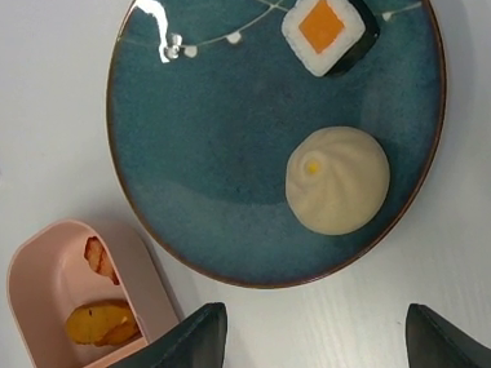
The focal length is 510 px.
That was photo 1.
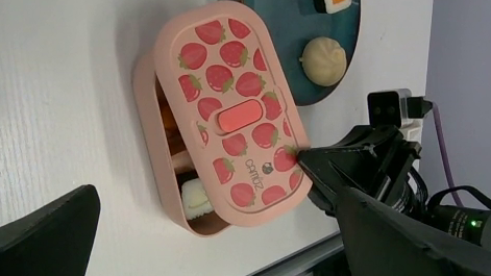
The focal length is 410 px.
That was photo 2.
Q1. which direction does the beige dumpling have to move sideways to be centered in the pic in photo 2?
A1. Left.

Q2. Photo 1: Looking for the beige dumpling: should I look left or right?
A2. Right.

